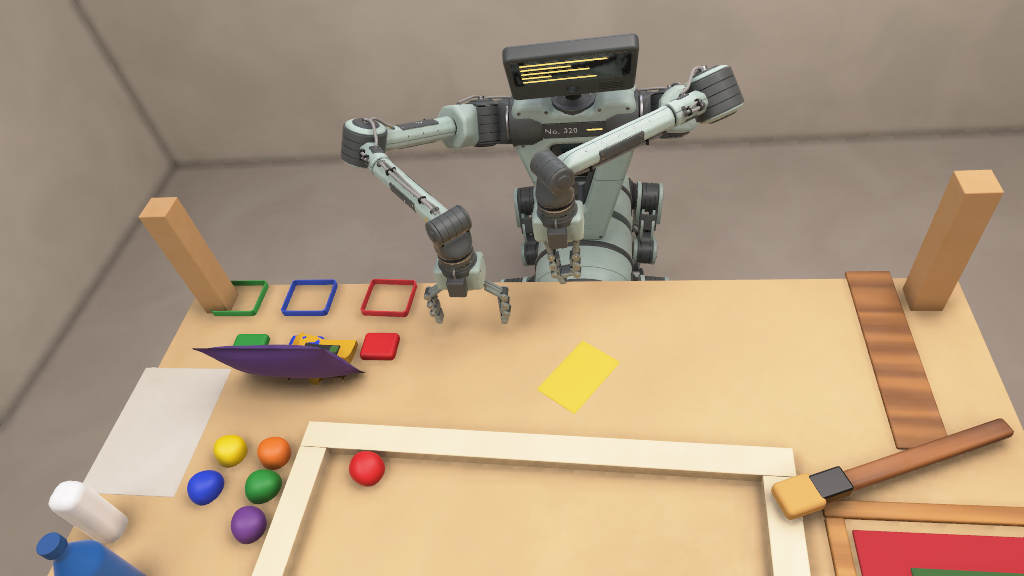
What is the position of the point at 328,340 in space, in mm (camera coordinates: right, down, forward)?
(-364, 104, 1371)

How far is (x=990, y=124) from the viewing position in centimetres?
262.8

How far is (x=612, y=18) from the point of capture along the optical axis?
2.466 metres

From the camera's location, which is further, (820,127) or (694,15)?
(820,127)

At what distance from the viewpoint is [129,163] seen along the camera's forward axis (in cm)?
291.7

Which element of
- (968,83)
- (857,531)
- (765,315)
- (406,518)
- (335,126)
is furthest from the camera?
(335,126)

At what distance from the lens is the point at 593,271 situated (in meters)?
1.748

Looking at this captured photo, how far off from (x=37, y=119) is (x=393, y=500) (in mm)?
2211

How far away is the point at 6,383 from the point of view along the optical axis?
2.328 m

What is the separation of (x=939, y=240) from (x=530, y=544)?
82.8cm

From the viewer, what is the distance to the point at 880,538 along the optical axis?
996 millimetres

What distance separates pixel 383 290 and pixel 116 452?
57.7 centimetres

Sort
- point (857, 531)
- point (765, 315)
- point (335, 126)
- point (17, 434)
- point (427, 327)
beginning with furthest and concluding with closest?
point (335, 126), point (17, 434), point (427, 327), point (765, 315), point (857, 531)

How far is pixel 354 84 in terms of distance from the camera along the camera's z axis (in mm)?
2781

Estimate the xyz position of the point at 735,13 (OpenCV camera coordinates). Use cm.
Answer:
(77.9, -95.7, 240.8)

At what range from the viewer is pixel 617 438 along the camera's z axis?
113.8 centimetres

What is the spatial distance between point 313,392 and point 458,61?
1.730 meters

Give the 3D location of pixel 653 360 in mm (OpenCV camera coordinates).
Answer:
(257, 132, 1257)

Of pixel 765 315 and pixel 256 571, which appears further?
pixel 765 315

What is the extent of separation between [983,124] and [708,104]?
208.8 centimetres

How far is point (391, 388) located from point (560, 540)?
0.428 meters

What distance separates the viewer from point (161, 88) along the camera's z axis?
113.84 inches
